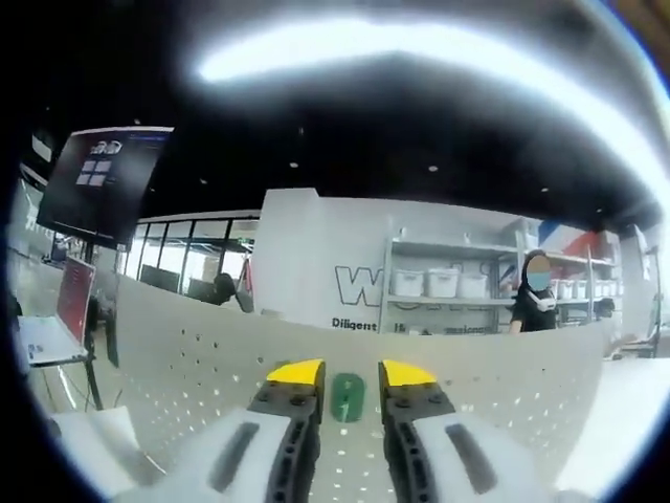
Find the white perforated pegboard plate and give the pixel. (188, 367)
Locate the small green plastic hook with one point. (348, 398)
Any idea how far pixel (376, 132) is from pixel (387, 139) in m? 0.15 meters
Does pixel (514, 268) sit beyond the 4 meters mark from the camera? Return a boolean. false
